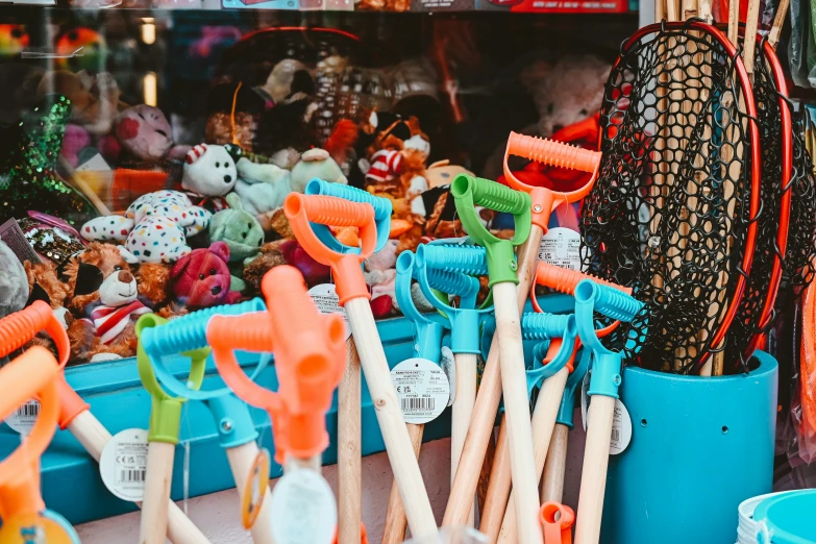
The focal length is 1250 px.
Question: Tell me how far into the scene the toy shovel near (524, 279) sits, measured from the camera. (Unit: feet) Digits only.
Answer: 4.8

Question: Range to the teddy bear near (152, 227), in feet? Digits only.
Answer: 5.4

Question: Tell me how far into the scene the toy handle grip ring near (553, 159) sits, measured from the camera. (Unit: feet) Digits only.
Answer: 4.9

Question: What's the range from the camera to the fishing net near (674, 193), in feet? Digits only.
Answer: 4.9

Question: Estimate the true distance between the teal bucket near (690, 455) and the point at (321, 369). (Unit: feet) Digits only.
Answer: 2.0

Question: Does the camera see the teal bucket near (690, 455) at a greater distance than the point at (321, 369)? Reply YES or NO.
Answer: YES.

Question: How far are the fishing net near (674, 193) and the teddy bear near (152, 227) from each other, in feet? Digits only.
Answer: 2.2

